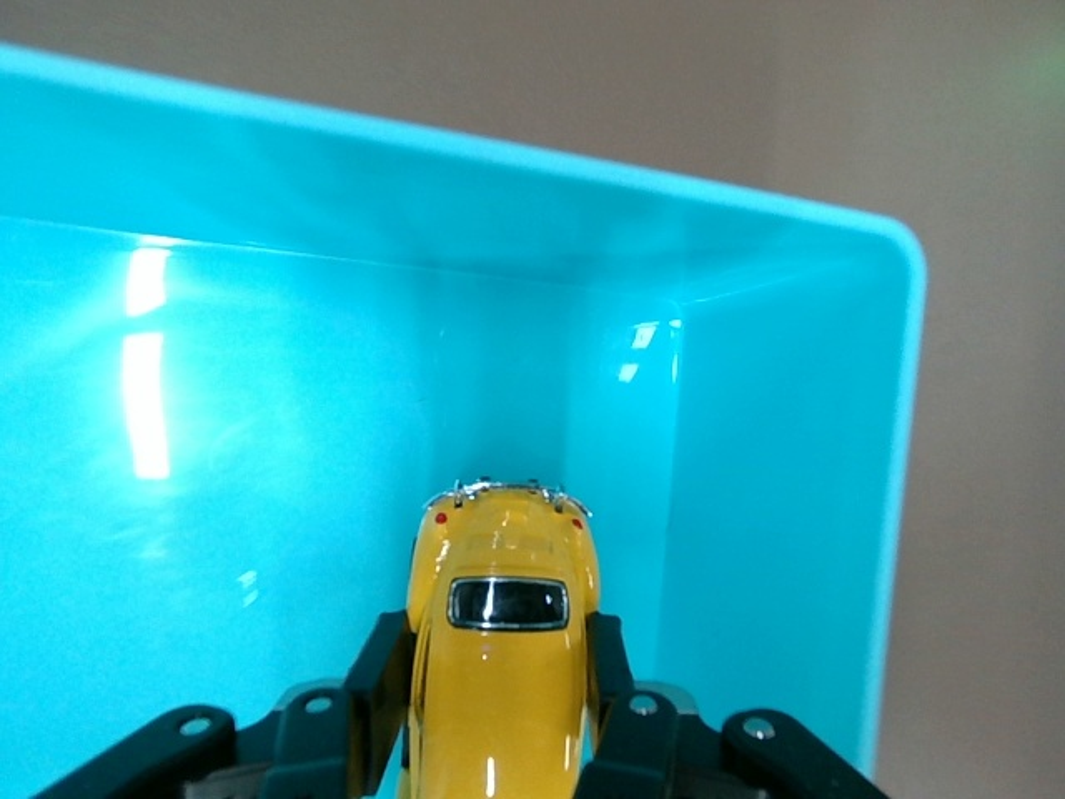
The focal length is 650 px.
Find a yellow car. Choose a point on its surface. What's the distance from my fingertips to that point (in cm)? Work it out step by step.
Where the fingertips would meet: pixel (497, 650), depth ≈ 16.4 cm
Yellow car: pixel (505, 570), depth ≈ 14.3 cm
Forward = object depth − fingertip depth = 14.3 − 16.4 = -2.1 cm
Right of the fingertips ≈ 0.3 cm
Down from the fingertips ≈ -2.6 cm
Straight-line distance = √(forward² + right² + down²) = √((-2.1)² + 0.3² + (-2.6)²) = 3.4 cm
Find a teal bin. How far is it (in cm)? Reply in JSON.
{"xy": [287, 317], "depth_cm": 19.3}
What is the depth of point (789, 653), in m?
0.196
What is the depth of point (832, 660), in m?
0.185
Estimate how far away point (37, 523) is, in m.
0.177
